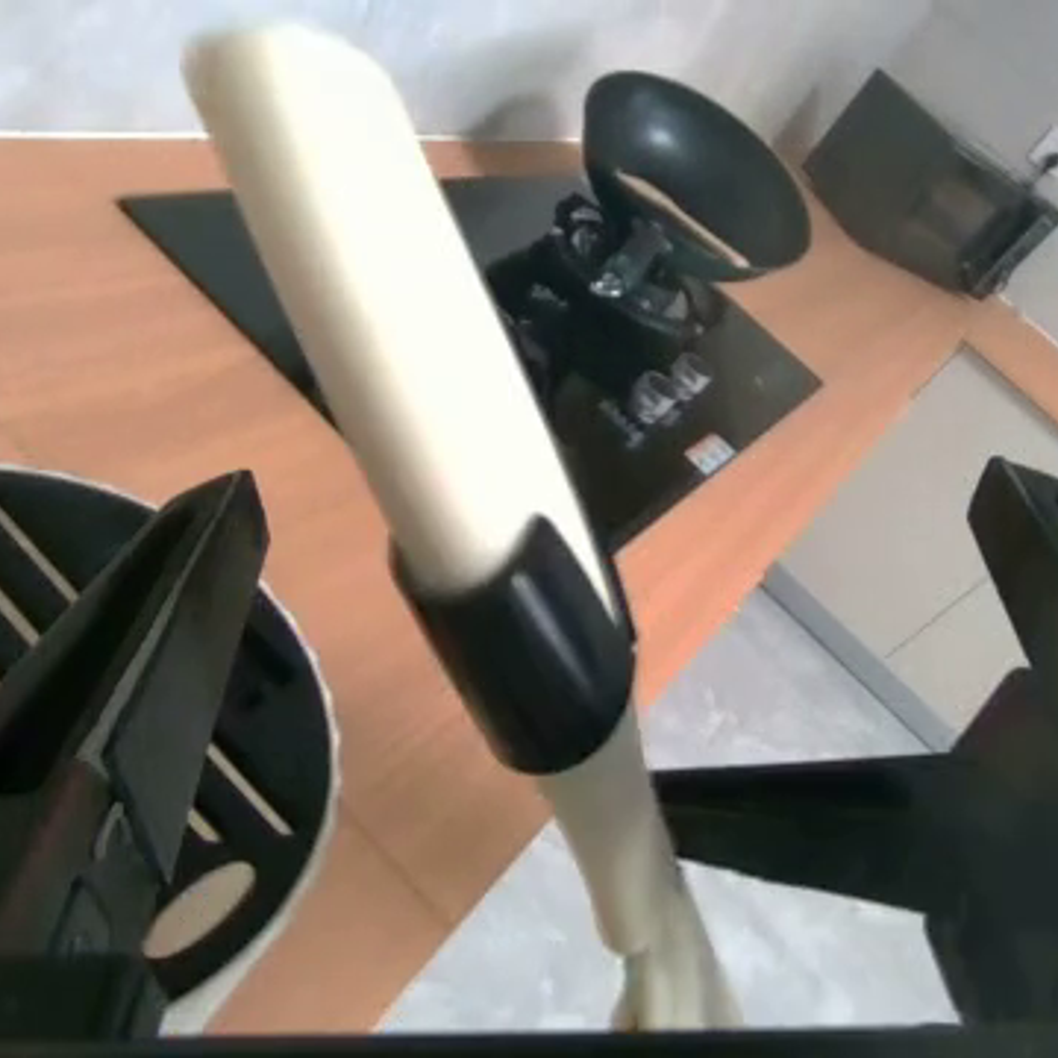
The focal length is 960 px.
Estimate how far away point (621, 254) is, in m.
0.809
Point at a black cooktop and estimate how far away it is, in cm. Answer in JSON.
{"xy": [636, 459], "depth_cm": 78.2}
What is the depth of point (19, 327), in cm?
52.2
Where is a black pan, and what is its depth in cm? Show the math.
Location: (662, 136)
Opposite edges: (586, 103), (792, 260)
Apparent size = √((792 - 586)² + (260 - 103)²) = 259 px
Physical size ≈ 26.5 cm
Depth = focal length × physical size / apparent size = 960 × 26.5 / 259 = 98.2 cm
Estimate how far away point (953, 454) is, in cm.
176.2
